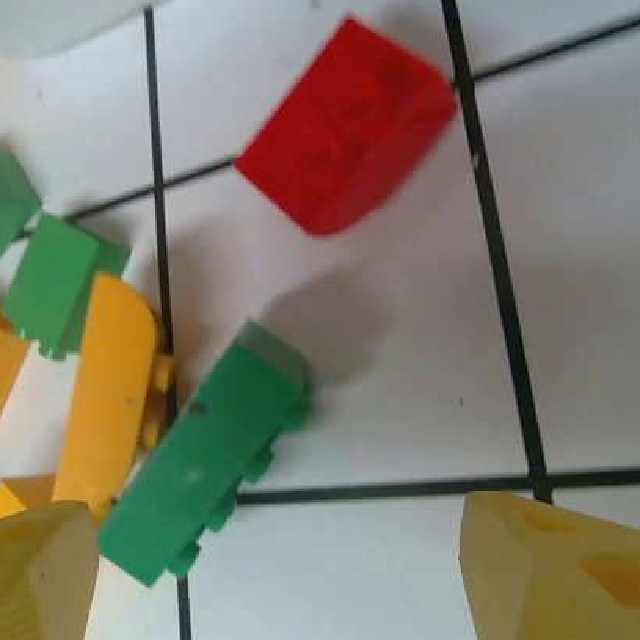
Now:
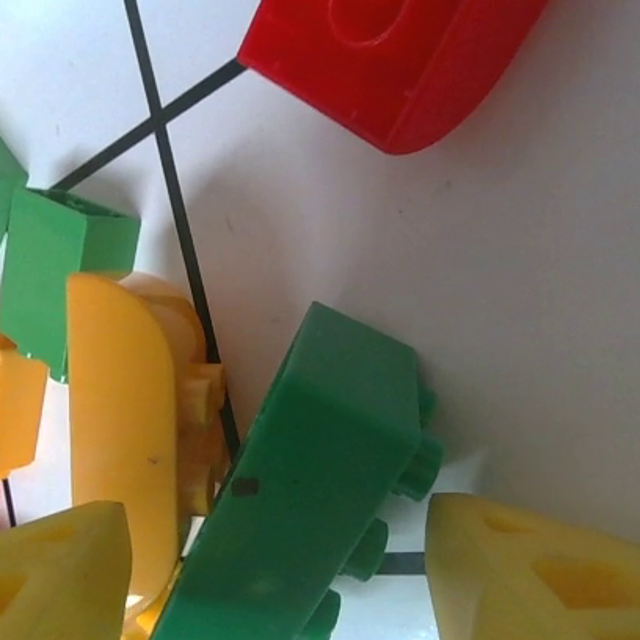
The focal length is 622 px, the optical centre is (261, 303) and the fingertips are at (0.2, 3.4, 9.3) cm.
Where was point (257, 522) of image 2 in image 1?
[201, 432]
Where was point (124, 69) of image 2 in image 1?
[139, 148]
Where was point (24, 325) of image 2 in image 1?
[27, 311]
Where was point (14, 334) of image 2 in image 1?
[15, 318]
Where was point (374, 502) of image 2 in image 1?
[268, 428]
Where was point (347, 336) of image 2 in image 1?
[267, 340]
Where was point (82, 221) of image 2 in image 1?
[94, 244]
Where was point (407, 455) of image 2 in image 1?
[292, 399]
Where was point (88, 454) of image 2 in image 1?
[85, 394]
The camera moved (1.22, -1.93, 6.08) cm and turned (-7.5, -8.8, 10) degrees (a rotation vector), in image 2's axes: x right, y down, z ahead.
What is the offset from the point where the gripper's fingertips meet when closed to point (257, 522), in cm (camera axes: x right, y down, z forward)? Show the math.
Match in image 1: (201, 432)
Lens distortion: small
With the camera's turn undone = (201, 432) rotated by (7.5, 8.8, -10) degrees = (312, 349)
Parallax in y = 349 - 522 = -173 px
Pixels from centre = 349 - 303 = 46 px
Depth = (focal length * move down - pixels from centre * move ahead) / parallax = (622 * (-1.93) - 46 * 6.08) / (-173) = (-1200.46 - 279.68) / (-173) = -1480.14 / (-173) = 8.6 cm
Right of the camera = (x - centre x) * depth / focal length = (257 - 261) * 8.6 / 622 = -0.1 cm
Down from the camera = (y - centre y) * depth / focal length = (522 - 303) * 8.6 / 622 = 3.0 cm
From the fingertips = (right, down, depth) - fingertips = (-0.1, 3.0, 8.6) - (0.2, 3.4, 9.3) = (-0.3, -0.4, -0.7) cm
Would closing now pinch that exact spot? yes
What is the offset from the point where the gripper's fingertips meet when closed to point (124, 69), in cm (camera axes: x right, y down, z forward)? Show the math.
Match in image 1: (139, 148)
Lens distortion: small
With the camera's turn undone = (139, 148) rotated by (7.5, 8.8, -10) degrees = (200, 79)
Parallax in x = 200 - 124 = 76 px
Pixels from centre = 200 - 261 = -61 px
Depth = (focal length * move right - pixels from centre * move ahead) / parallax = (622 * 1.22 - (-61) * 6.08) / 76 = (758.84 - (-370.88)) / 76 = 1129.72 / 76 = 14.9 cm
Right of the camera = (x - centre x) * depth / focal length = (124 - 261) * 14.9 / 622 = -3.3 cm
Down from the camera = (y - centre y) * depth / focal length = (69 - 303) * 14.9 / 622 = -5.6 cm
From the fingertips = (right, down, depth) - fingertips = (-3.3, -5.6, 14.9) - (0.2, 3.4, 9.3) = (-3.5, -9.0, 5.6) cm
Would closing now pinch that exact spot? no
